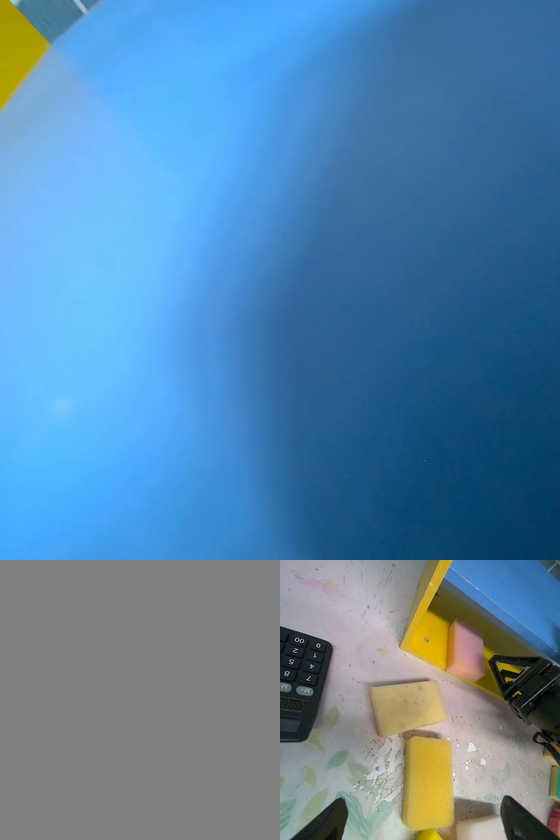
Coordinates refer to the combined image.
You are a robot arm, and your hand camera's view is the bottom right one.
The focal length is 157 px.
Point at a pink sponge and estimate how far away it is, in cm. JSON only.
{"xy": [464, 649], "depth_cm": 29.7}
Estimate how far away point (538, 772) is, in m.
0.366
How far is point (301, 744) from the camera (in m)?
0.193
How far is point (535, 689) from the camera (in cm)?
19.3
